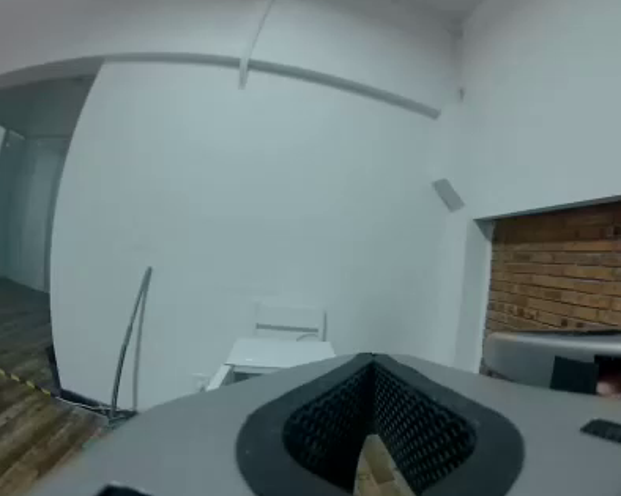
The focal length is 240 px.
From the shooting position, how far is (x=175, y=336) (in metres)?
1.131

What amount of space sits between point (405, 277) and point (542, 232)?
0.771 m

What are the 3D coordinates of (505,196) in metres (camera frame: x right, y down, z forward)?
(0.976, -0.268, 0.933)

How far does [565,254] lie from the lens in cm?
67.5

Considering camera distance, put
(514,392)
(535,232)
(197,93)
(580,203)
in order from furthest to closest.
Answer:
1. (197,93)
2. (535,232)
3. (580,203)
4. (514,392)

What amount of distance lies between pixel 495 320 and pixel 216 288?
149.8 centimetres

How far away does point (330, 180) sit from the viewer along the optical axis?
1.210 m

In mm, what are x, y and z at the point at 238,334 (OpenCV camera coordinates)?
(-362, 424, 1163)

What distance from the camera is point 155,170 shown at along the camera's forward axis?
44.03 inches

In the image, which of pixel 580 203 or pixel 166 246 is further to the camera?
pixel 166 246

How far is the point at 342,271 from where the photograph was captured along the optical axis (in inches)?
47.87

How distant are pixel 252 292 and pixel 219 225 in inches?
13.92

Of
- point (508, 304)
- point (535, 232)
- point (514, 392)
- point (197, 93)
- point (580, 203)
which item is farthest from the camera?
point (197, 93)

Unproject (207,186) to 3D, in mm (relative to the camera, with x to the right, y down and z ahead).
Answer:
(-512, -294, 1148)

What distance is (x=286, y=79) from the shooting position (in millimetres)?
1181

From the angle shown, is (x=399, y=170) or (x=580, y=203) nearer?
(x=580, y=203)

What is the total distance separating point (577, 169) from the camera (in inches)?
21.68

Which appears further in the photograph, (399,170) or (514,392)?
(399,170)

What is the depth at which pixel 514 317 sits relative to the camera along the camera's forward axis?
3.035 ft

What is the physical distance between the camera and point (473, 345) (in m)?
1.142

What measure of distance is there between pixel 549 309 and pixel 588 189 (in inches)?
22.55

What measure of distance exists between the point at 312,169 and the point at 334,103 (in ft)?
1.393

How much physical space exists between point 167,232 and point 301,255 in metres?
0.667
